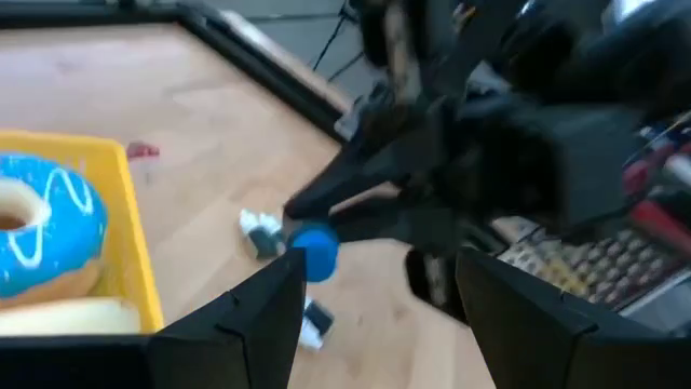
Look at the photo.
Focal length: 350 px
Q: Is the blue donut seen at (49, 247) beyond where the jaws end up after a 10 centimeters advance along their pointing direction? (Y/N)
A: N
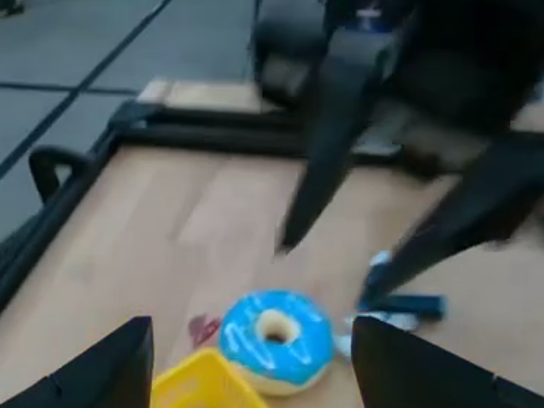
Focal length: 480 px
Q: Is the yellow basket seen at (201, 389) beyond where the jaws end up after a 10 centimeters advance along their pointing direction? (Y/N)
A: Y
